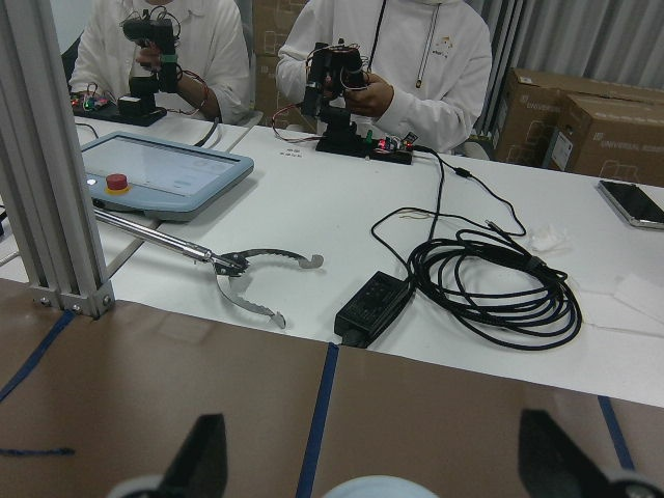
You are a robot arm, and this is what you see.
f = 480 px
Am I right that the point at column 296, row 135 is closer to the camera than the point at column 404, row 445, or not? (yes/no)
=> No.
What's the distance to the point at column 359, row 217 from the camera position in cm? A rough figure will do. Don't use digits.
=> Seventy-nine centimetres.
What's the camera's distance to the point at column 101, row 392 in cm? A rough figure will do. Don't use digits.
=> Thirty-eight centimetres.
